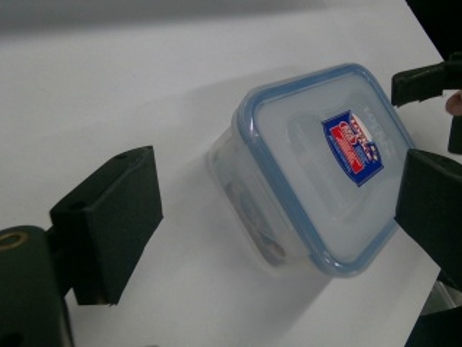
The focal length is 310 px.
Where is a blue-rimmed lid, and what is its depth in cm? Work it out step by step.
Pixel: (327, 156)
Edge pixels: (292, 80), (384, 238)
Apparent size = √((384 - 292)² + (238 - 80)²) = 183 px
Real size ≈ 8.8 cm
Distance from the camera = focal length × real size / apparent size = 310 × 8.8 / 183 = 14.9 cm
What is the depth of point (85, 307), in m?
0.117
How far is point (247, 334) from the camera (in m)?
0.149
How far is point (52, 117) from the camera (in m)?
0.134
